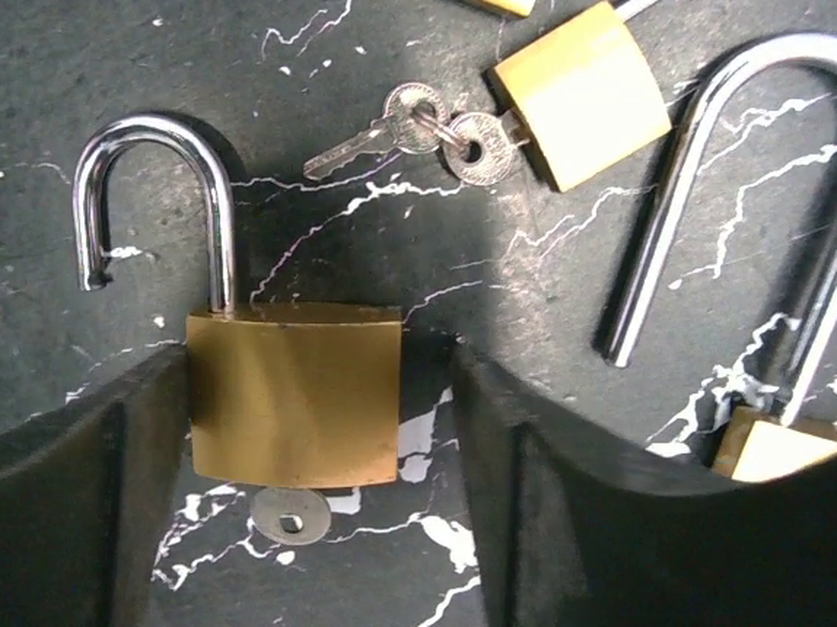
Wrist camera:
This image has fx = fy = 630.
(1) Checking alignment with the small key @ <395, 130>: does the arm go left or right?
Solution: right
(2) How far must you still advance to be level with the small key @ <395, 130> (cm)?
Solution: 3.3
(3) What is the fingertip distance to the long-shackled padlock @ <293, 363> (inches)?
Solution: 0.6
